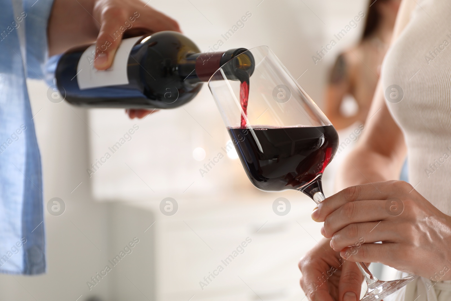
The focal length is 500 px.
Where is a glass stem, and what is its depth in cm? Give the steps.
Location: (318, 200)
Endpoints: (311, 184), (373, 283)
Size in the image = √((373 − 311)² + (283 − 184)²) = 117 px
Physical size ≈ 11.9 cm
Depth = focal length × physical size / size in the image = 500 × 11.9 / 117 = 50.9 cm
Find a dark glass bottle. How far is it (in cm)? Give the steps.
Location: (152, 73)
Endpoints: (59, 88), (252, 58)
Size in the image = √((252 − 59)² + (88 − 58)²) = 195 px
Physical size ≈ 23.7 cm
Depth = focal length × physical size / size in the image = 500 × 23.7 / 195 = 60.8 cm
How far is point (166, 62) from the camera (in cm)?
60.1
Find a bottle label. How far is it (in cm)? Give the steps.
Location: (108, 74)
Endpoints: (77, 82), (142, 37)
Size in the image = √((142 − 77)² + (82 − 37)²) = 79 px
Physical size ≈ 9.3 cm
Depth = focal length × physical size / size in the image = 500 × 9.3 / 79 = 58.9 cm
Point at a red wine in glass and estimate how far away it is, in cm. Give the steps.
Location: (285, 154)
Endpoints: (239, 156), (335, 152)
Size in the image = √((335 − 239)² + (156 − 152)²) = 96 px
Physical size ≈ 9.3 cm
Depth = focal length × physical size / size in the image = 500 × 9.3 / 96 = 48.4 cm
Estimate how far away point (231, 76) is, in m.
0.479
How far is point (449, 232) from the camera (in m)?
0.491
